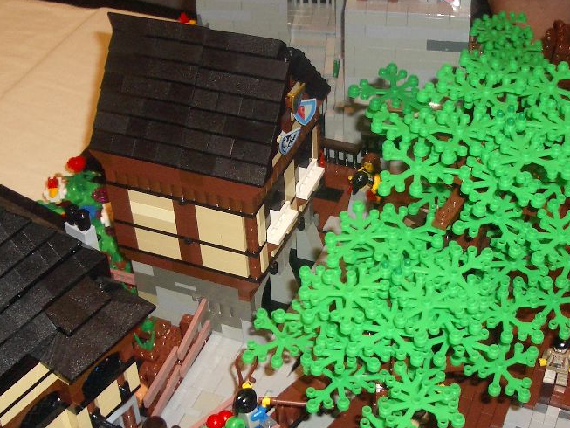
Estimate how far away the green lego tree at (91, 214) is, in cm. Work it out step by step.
Opposite edges: (44, 187), (131, 268)
Real span ≈ 8.8 cm
Span in pixels = √((131 - 44)² + (268 - 187)²) = 119 px
Focal length ≈ 1020 px
Distance = focal length · real span / span in pixels = 1020 · 8.8 / 119 = 75.4 cm
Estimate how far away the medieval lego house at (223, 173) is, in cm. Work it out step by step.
Opposite edges: (223, 31), (172, 318)
Real span ≈ 19.2 cm
Span in pixels = √((223 - 172)² + (318 - 31)²) = 291 px
Distance = focal length · real span / span in pixels = 1020 · 19.2 / 291 = 67.3 cm
